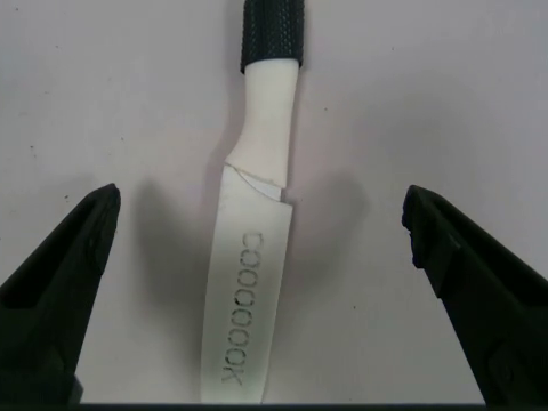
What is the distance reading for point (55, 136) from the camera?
0.425 ft

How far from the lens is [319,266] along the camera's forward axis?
5.53 inches

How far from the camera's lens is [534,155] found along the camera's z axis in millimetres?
152

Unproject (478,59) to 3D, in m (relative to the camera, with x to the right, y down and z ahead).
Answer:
(0.078, -0.056, 0.150)

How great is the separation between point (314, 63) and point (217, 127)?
0.044m

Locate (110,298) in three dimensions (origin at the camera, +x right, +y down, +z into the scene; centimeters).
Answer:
(-6.0, 3.4, 13.1)

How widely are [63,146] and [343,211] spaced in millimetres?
106

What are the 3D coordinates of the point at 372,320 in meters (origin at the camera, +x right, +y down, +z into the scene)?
(0.036, 0.043, 0.143)

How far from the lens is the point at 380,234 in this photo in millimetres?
143

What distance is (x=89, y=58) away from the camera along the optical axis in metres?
0.131

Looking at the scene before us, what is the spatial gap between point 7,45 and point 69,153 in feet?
0.154

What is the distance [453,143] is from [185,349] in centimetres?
12.7

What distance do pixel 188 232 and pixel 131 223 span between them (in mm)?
21

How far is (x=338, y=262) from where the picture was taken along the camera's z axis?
14.1 cm

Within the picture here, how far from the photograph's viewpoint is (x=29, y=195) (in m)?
0.128

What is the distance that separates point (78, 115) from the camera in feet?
0.429

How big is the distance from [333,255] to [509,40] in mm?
108

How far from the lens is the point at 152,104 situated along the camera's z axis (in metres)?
0.134
